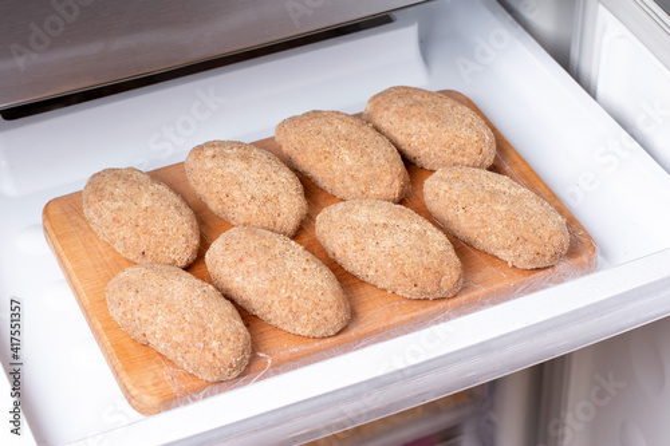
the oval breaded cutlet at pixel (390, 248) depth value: 925 millimetres.
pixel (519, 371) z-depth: 855 millimetres.
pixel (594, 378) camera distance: 884 millimetres.
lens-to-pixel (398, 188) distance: 979 millimetres.
